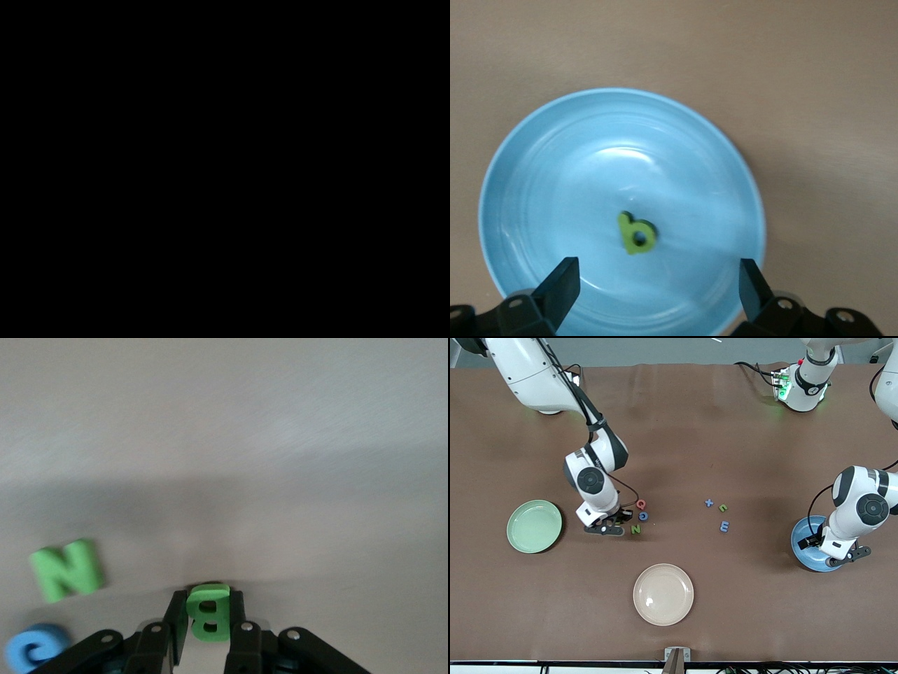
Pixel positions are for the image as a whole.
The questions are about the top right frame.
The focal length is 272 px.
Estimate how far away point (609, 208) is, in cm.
20.2
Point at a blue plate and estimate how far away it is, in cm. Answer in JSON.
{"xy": [681, 161], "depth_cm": 19.0}
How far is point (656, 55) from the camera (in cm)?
19.1
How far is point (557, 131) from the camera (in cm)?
18.9
